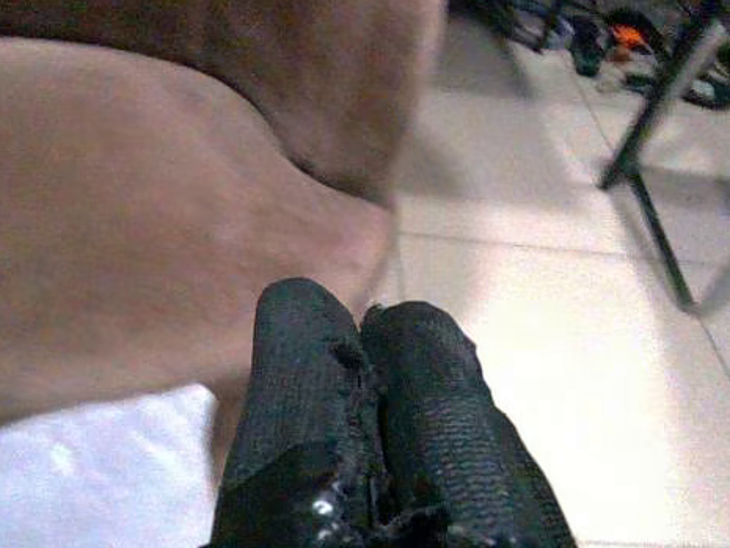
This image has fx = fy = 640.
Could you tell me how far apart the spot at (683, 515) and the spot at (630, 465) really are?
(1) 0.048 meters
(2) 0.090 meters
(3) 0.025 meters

(2) 0.090 meters

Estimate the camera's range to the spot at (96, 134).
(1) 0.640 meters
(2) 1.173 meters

(1) 0.640 meters

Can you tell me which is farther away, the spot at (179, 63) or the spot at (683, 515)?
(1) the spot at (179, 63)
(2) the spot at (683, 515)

(2) the spot at (683, 515)

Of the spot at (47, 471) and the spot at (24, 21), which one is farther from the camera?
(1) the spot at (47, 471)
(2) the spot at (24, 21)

(2) the spot at (24, 21)

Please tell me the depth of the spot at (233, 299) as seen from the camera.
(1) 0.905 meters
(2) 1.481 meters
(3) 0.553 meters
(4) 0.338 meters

(3) 0.553 meters

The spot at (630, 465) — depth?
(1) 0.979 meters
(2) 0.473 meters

(1) 0.979 meters

